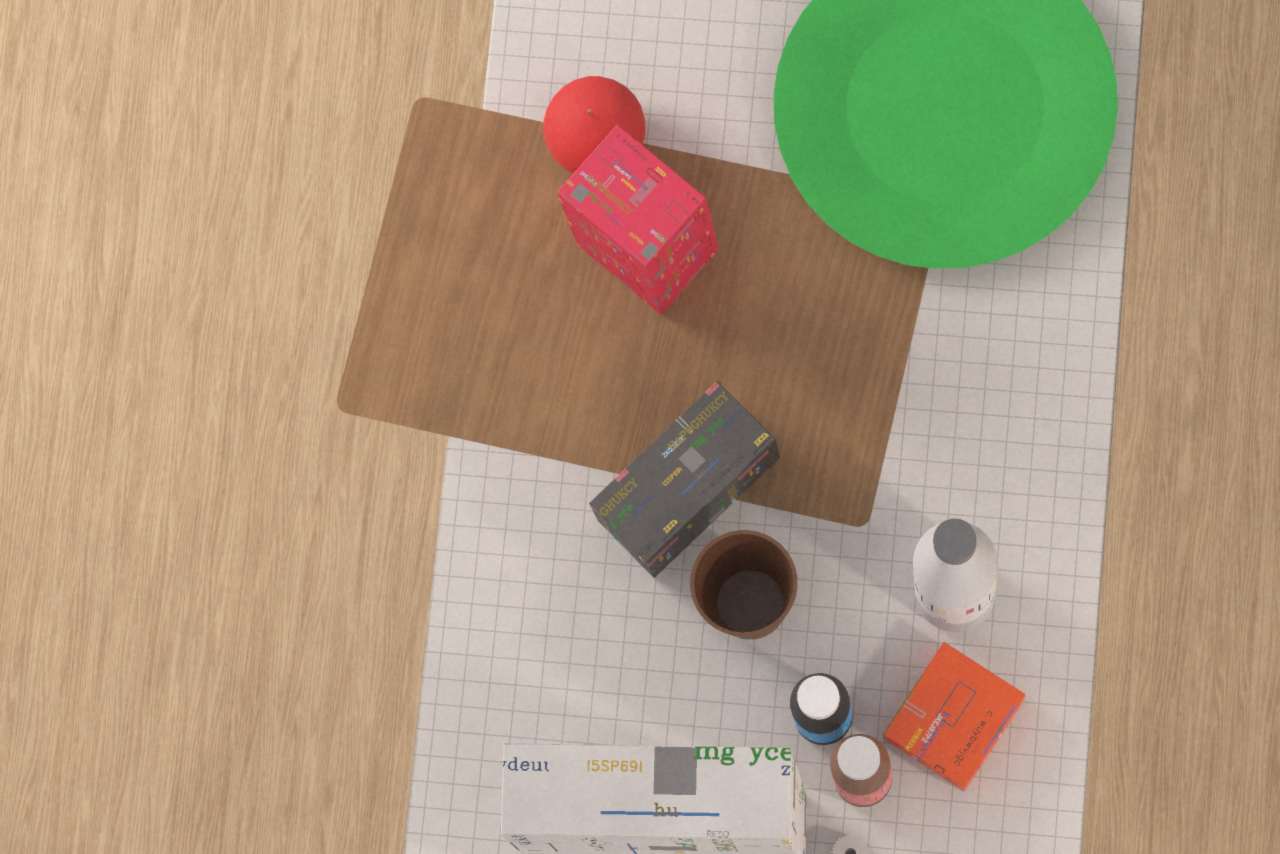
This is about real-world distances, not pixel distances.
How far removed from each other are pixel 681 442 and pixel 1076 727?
0.36 m

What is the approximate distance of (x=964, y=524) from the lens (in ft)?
9.21

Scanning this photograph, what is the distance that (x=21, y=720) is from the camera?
3681mm

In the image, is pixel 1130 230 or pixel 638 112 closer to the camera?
pixel 638 112

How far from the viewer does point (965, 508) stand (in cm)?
304.5

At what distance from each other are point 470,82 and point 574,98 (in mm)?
719

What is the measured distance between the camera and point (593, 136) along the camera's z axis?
10.014 feet

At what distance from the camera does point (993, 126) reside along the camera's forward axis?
309.7 cm

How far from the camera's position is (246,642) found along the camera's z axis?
3679mm

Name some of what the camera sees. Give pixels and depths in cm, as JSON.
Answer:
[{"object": "box", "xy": [652, 800], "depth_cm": 272.5}, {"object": "bottle", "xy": [821, 708], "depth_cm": 291.2}]

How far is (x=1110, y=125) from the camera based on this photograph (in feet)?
10.09

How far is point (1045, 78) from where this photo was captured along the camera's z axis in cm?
310.0

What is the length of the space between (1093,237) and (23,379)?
3.725 ft

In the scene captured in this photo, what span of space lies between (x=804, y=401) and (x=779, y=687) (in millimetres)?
219

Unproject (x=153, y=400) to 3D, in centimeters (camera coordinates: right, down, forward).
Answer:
(-44.8, -2.4, 373.1)

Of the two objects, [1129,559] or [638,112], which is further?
[1129,559]

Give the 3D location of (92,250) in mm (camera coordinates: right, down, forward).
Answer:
(-508, -164, 3764)

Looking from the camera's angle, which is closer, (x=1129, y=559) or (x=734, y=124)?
(x=734, y=124)
